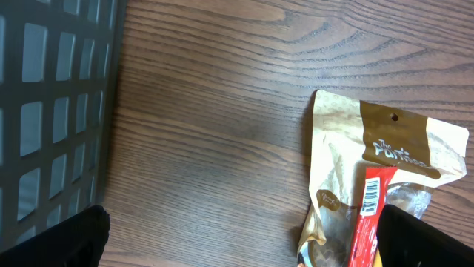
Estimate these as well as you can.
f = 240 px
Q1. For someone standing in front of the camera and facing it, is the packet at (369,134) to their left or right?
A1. left

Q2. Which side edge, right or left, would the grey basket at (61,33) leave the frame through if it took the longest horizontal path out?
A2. right

